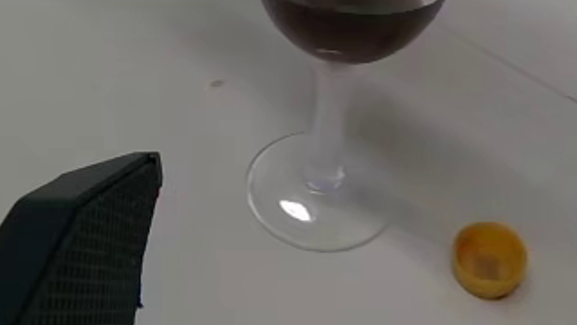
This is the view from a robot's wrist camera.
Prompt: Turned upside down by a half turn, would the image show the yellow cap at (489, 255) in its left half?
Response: Yes.

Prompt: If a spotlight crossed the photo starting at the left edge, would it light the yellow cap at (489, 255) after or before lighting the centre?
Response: After.

